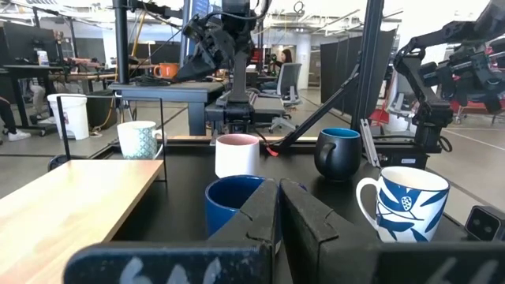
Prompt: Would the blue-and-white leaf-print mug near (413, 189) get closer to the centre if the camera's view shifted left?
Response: no

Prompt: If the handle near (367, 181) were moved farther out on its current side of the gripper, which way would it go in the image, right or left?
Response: right

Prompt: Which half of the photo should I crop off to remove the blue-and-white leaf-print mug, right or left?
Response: right

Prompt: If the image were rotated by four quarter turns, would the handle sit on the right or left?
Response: right

